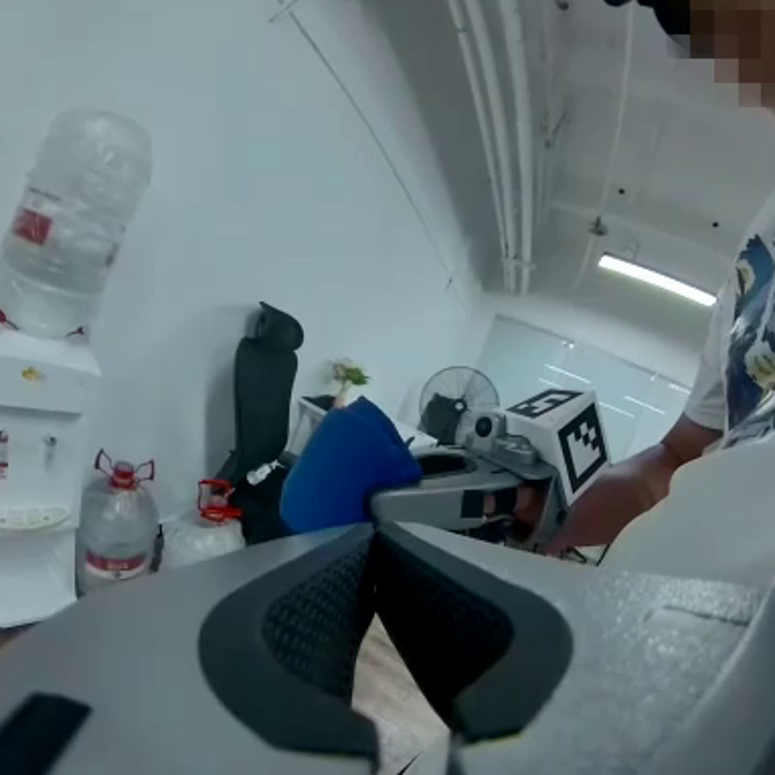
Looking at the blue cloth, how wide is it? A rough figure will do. 6 centimetres
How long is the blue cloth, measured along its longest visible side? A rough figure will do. 9 centimetres
